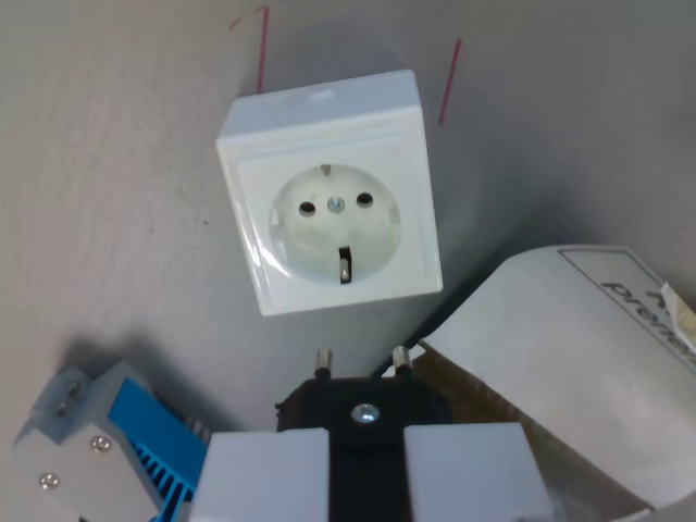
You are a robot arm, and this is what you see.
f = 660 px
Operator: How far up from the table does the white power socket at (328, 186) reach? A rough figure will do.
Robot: 52 mm.
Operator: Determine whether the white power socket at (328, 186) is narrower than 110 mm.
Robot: Yes.
